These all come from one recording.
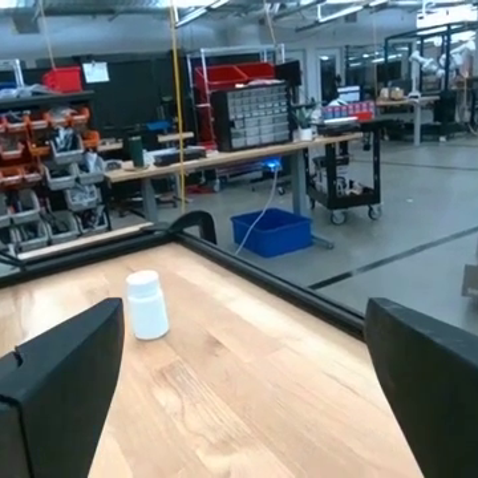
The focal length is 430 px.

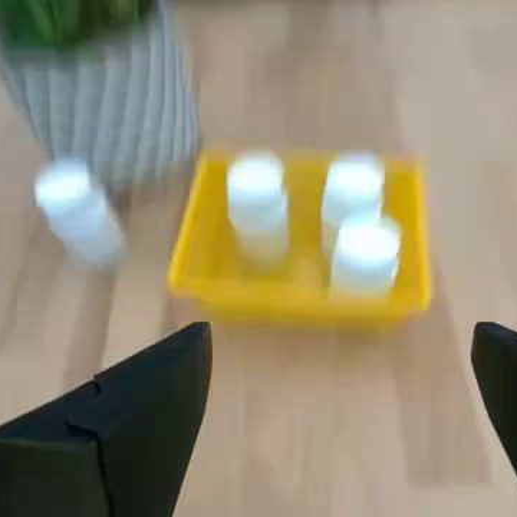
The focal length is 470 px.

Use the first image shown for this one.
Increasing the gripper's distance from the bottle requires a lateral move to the right.
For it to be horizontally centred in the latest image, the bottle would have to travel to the right.
